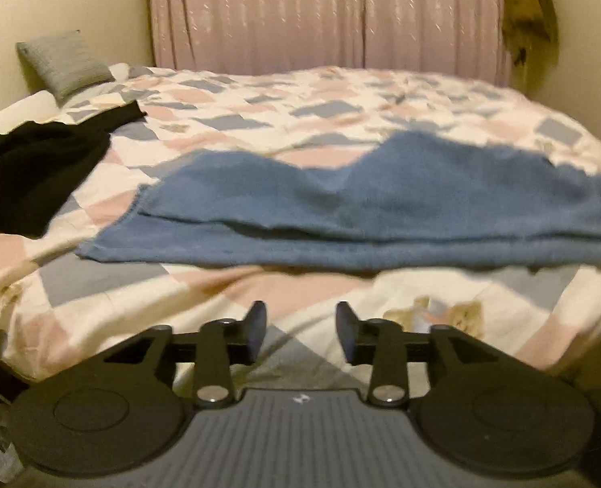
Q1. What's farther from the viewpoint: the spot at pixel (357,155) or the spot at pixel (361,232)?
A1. The spot at pixel (357,155)

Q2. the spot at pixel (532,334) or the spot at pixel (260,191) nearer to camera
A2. The spot at pixel (532,334)

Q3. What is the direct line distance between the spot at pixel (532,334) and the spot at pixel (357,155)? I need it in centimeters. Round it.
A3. 36 cm

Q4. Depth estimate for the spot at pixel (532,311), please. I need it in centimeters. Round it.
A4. 20 cm

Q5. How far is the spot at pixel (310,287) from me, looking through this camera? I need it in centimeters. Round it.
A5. 24 cm

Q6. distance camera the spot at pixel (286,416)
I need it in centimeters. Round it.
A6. 5 cm

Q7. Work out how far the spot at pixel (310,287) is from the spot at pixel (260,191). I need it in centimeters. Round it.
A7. 14 cm

